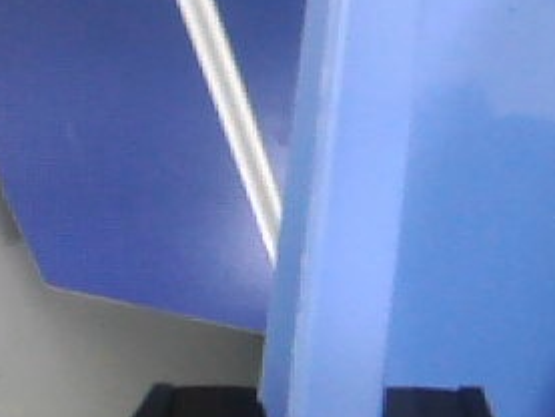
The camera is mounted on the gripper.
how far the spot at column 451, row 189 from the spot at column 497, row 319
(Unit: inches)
1.1
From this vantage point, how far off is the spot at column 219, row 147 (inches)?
31.3
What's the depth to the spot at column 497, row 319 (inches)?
7.9
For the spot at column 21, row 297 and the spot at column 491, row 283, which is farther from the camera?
spot at column 21, row 297
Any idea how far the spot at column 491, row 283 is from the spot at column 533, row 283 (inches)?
0.5
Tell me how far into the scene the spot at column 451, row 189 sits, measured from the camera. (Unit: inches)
7.6
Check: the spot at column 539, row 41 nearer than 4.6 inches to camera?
No.
